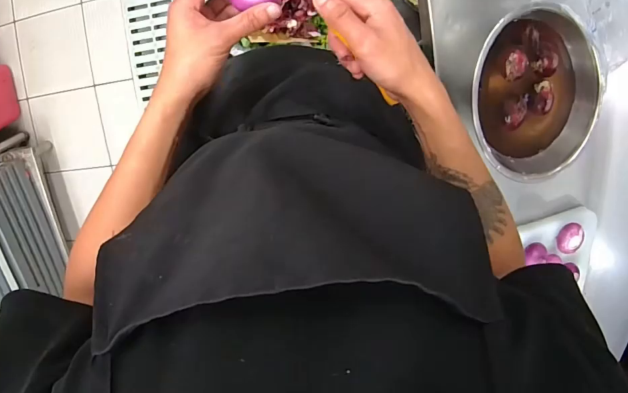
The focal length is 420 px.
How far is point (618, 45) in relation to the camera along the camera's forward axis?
493mm

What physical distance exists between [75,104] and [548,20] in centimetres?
144.7

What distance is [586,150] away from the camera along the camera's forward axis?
25.58 inches

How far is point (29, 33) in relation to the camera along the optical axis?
1176 millimetres

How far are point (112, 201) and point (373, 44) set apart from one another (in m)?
0.270

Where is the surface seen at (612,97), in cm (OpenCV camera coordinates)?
(57.4, -15.4, 61.9)

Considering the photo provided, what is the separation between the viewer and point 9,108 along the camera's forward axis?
3.882 feet

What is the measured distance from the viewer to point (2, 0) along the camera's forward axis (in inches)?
43.31

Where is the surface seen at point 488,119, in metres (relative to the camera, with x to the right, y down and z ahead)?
(0.252, -0.101, 0.551)

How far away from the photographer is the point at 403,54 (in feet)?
1.074

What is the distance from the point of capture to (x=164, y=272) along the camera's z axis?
230 mm

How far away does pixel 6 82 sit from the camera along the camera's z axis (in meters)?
1.172

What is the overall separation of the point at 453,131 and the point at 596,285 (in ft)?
2.442

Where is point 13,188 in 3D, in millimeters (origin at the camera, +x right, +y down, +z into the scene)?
(-952, 9, 1077)

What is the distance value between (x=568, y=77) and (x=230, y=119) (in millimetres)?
522

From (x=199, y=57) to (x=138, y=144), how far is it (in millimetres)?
96

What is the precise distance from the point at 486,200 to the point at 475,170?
0.109 ft

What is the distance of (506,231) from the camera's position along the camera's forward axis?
0.390 meters
